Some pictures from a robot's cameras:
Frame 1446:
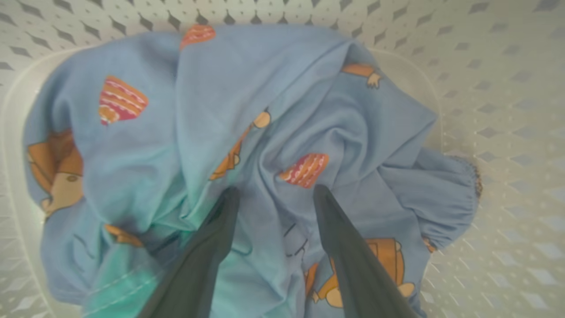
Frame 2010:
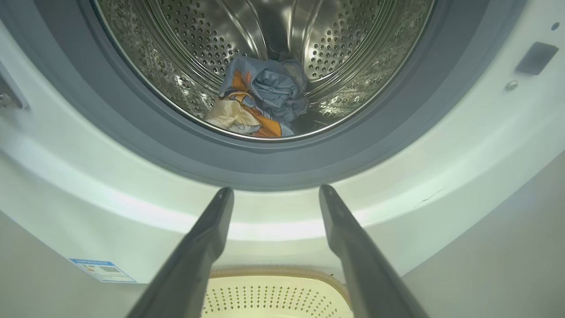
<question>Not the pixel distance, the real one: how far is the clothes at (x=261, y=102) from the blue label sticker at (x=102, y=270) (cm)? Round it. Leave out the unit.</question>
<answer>34</answer>
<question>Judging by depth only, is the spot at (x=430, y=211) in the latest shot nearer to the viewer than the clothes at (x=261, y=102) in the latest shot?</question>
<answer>Yes</answer>
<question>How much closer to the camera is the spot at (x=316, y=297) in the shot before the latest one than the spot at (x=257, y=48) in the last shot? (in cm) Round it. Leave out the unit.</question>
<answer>28</answer>
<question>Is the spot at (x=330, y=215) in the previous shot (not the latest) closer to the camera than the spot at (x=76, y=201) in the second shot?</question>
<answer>Yes</answer>
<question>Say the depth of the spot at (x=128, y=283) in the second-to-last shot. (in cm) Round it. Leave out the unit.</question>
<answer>8</answer>
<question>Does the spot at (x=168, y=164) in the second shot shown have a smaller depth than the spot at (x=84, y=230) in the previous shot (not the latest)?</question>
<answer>No</answer>
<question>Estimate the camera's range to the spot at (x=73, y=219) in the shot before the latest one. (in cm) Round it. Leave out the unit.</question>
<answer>9</answer>
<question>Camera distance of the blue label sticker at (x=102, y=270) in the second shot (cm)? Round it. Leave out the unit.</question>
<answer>30</answer>
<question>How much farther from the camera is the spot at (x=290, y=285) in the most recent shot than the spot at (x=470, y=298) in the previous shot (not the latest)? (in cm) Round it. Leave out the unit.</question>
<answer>16</answer>
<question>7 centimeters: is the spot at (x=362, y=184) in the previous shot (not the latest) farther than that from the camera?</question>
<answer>Yes</answer>
